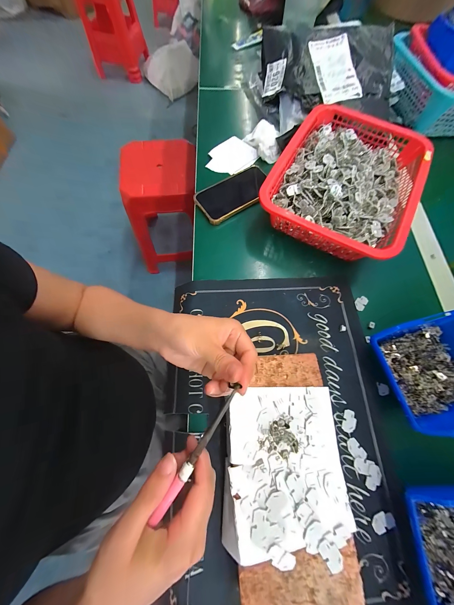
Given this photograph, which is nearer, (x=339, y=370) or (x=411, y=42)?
(x=339, y=370)

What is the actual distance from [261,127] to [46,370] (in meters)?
0.571

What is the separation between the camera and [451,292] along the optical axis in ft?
1.161

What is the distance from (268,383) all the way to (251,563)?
0.155 metres

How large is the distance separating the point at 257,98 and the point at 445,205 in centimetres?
63.6

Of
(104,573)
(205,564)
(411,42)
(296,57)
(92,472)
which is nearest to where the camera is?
(104,573)

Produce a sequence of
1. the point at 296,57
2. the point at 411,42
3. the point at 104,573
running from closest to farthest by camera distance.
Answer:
1. the point at 104,573
2. the point at 296,57
3. the point at 411,42

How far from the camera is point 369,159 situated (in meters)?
0.360

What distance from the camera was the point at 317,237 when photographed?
0.319 meters

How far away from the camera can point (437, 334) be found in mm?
292

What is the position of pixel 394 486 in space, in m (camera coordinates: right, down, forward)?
(0.200, 0.219, 0.244)

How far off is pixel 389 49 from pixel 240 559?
832mm

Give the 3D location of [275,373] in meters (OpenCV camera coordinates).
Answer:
(0.057, 0.084, 0.241)

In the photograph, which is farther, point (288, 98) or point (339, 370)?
point (288, 98)

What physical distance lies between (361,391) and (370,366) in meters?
0.038

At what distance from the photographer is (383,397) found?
0.913ft

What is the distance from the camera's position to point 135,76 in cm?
178.4

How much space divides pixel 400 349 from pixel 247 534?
281mm

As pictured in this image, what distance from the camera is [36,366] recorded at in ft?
0.831

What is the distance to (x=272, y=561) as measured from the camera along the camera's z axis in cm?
18.6

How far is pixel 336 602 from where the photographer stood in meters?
0.179

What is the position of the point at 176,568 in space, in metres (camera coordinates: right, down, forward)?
(-0.034, 0.180, 0.138)

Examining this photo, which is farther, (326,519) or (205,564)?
(205,564)
